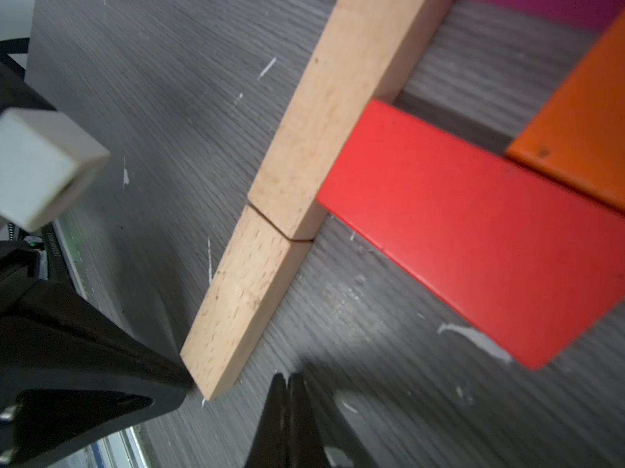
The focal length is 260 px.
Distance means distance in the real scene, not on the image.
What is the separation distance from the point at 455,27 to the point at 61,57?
34.5 cm

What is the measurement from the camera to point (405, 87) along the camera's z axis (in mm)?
79

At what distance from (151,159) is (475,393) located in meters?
0.179

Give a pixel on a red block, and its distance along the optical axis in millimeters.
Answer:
[488, 242], 57 millimeters

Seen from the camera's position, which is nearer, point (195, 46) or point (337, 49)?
point (337, 49)

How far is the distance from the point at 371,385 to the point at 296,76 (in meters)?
0.103

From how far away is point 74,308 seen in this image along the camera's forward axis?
4.32 inches

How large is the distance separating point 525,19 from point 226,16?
4.40 inches

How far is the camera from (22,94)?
0.071 m

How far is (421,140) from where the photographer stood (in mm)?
63

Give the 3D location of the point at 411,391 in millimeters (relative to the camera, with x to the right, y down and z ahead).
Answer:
(28, 43, 78)

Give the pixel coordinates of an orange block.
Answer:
[610,114]

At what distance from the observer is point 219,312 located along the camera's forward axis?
10.1cm

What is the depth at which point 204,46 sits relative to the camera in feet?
0.408

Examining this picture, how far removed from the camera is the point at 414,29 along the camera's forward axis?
0.067 m

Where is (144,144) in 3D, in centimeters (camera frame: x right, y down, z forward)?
(-10.4, -5.1, 15.4)

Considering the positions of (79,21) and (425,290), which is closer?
(425,290)

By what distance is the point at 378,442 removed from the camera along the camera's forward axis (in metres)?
0.083

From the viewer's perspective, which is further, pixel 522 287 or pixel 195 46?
pixel 195 46
